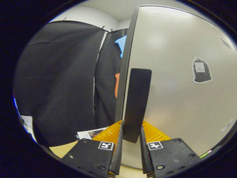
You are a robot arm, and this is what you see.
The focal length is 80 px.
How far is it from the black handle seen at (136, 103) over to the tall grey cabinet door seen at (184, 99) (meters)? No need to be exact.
~0.08 meters
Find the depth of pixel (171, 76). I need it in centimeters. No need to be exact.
~11 centimeters
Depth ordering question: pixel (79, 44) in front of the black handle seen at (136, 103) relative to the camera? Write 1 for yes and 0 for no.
0
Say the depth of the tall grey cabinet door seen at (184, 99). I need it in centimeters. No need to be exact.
~10 centimeters
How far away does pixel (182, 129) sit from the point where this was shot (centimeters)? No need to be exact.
~9 centimeters
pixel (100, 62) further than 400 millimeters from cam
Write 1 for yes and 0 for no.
1
